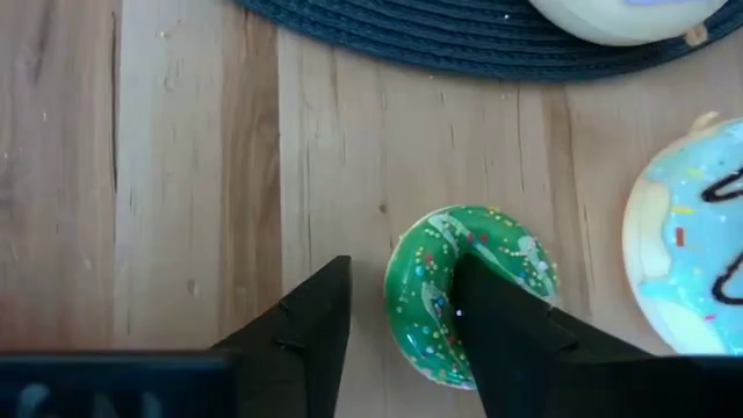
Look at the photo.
Lining the jaws up with the green donut requires a translation of 0.012 meters right and 0.016 meters up.
